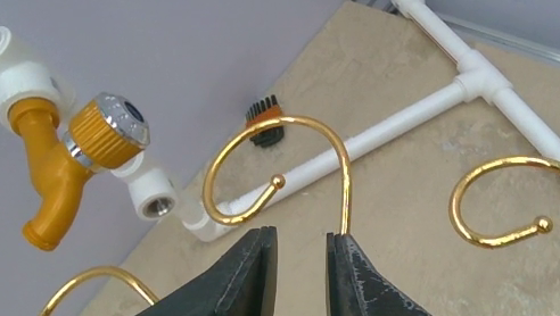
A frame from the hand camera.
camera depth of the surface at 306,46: 0.692 metres
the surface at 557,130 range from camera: 0.509 metres
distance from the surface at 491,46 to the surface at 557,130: 0.161 metres
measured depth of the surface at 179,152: 0.604 metres
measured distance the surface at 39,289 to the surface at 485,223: 0.473 metres
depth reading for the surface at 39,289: 0.539 metres
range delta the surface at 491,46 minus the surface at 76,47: 0.156 metres
